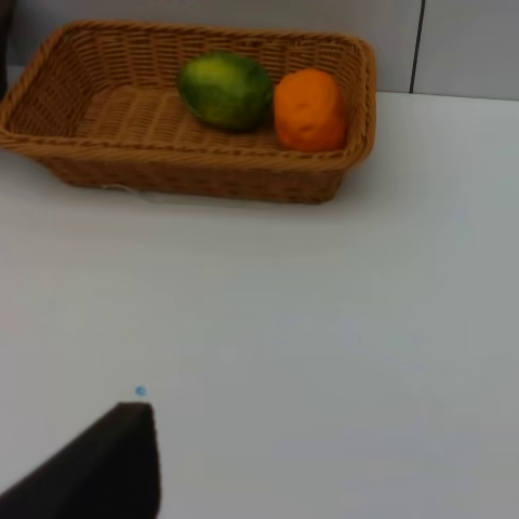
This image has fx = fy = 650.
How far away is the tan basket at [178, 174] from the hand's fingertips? My estimate: 43.4 cm.
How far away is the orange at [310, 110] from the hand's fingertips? My estimate: 43.1 cm.
